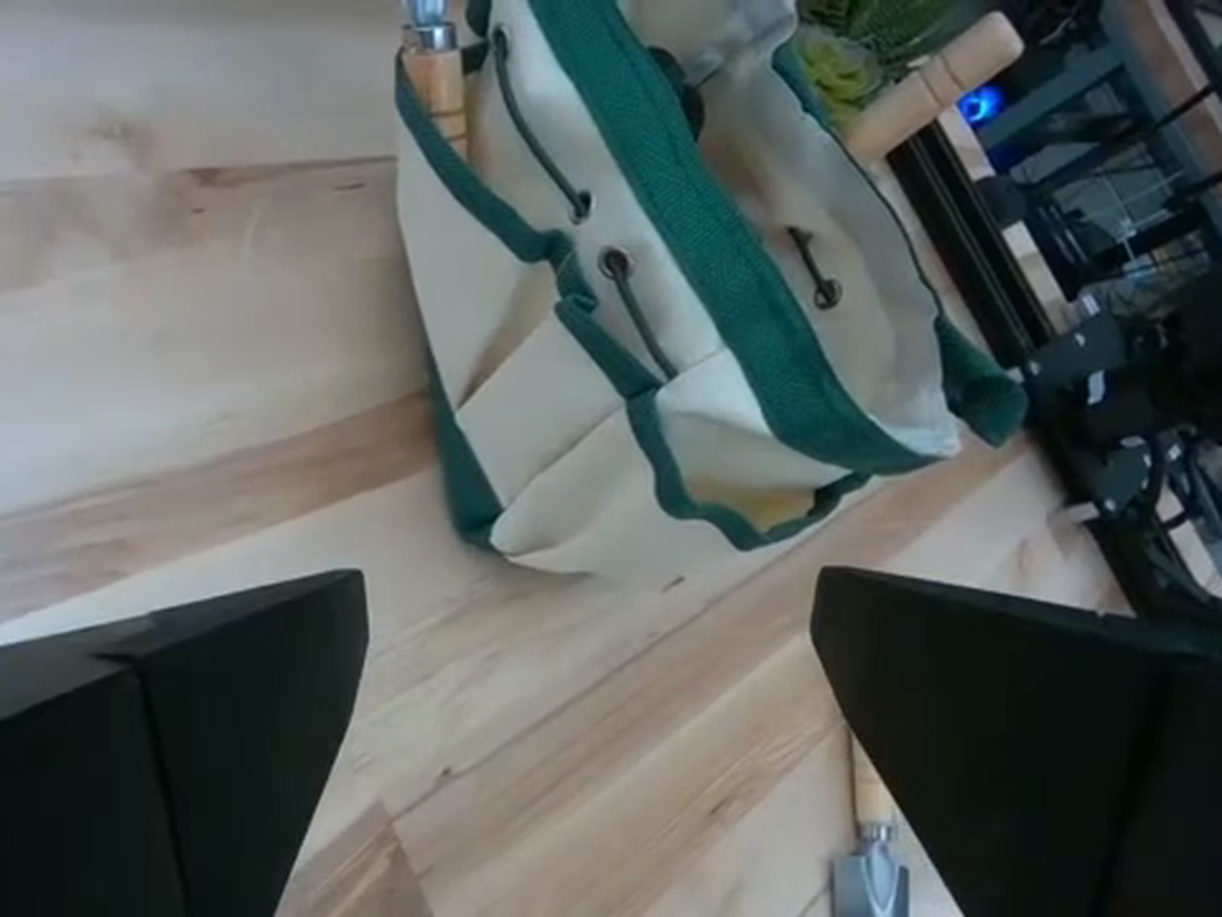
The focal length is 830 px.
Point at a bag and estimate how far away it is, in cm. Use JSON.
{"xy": [668, 281], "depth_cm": 21.6}
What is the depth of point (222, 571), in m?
0.252
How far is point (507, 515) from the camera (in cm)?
27.3
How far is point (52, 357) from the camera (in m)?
0.247
